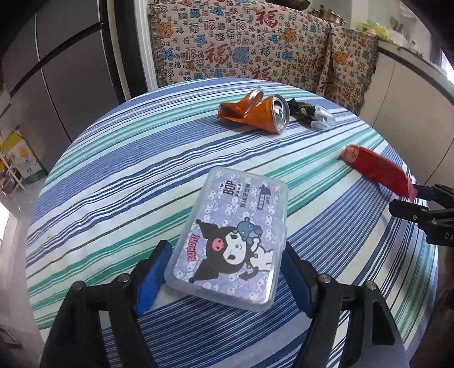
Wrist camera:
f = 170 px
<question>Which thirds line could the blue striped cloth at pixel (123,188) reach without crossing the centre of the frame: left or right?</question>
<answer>Left.</answer>
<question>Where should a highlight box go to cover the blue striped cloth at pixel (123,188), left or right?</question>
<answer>Left.</answer>
